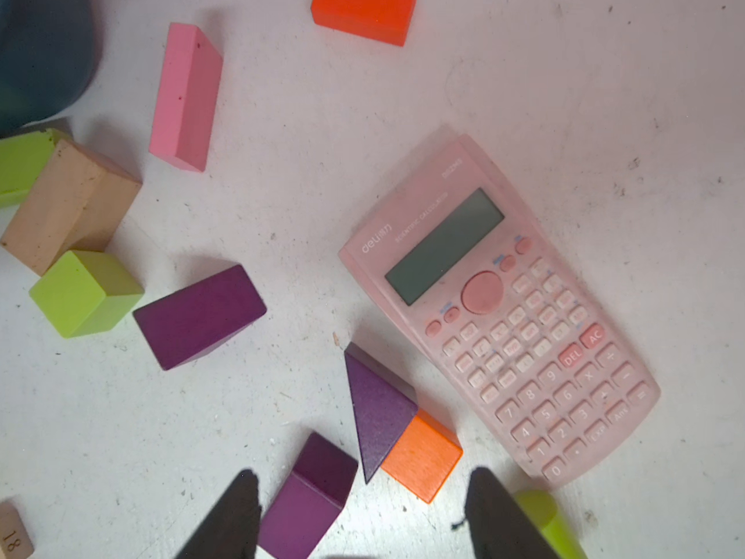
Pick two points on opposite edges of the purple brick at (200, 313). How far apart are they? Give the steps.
True span ~ 3.1 cm
Edges: (188, 286), (216, 347)
Span in the image = sqrt((216 - 188)**2 + (347 - 286)**2) = 67 px
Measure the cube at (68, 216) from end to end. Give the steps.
True span ~ 6.3 cm
Edges: (35, 271), (104, 158)
Span in the image = sqrt((104 - 35)**2 + (271 - 158)**2) = 132 px
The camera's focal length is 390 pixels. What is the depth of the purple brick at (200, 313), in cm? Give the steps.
Depth = focal length * true span / span in the image = 390 * 3.1 / 67 = 18.0 cm
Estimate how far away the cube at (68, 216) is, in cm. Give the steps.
Depth = focal length * true span / span in the image = 390 * 6.3 / 132 = 18.6 cm
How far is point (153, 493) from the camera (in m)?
0.217
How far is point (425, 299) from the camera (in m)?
0.192
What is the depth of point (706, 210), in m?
0.198
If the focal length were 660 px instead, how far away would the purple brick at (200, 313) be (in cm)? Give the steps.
Depth = focal length * true span / span in the image = 660 * 3.1 / 67 = 30.5 cm
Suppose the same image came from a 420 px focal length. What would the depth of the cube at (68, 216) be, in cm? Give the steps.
Depth = focal length * true span / span in the image = 420 * 6.3 / 132 = 20.0 cm
